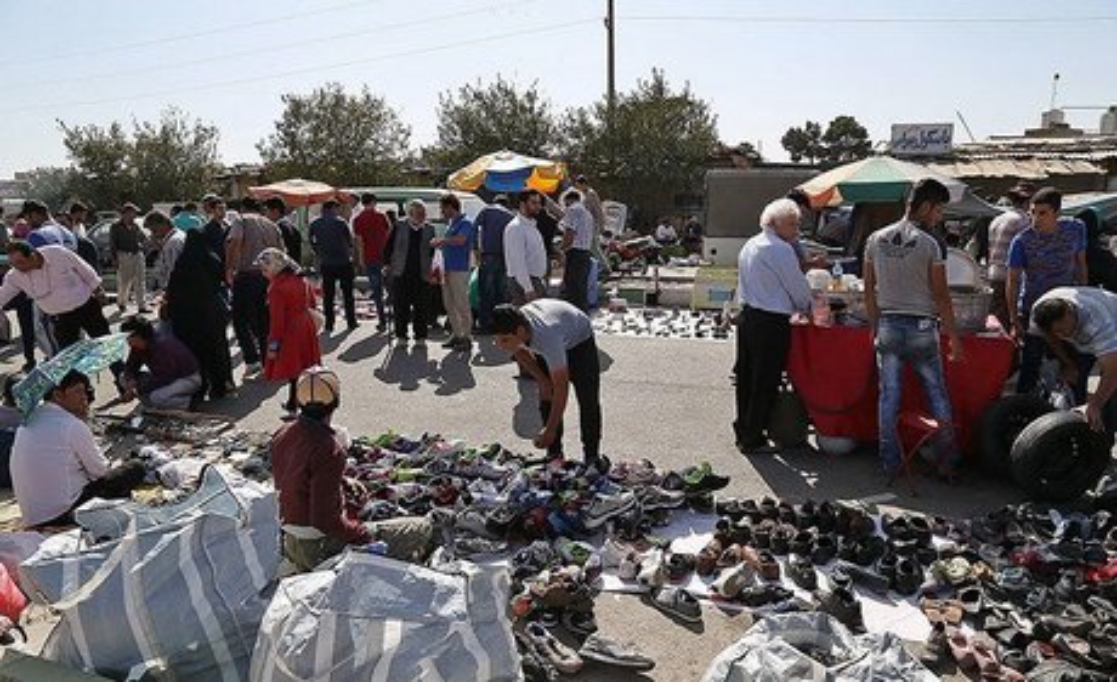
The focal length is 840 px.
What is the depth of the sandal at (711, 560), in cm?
452.3
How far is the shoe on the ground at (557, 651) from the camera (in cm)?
363.9
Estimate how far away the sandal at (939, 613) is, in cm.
396.3
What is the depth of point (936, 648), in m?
3.721
